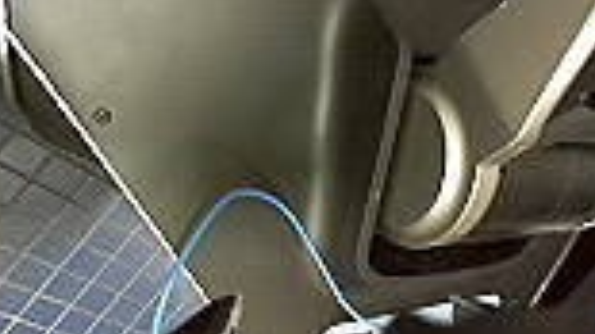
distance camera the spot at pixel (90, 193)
0.488 metres.
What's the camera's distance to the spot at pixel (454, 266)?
0.307 metres.
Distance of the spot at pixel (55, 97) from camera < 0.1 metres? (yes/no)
No.
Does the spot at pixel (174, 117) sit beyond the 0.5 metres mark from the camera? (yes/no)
No.
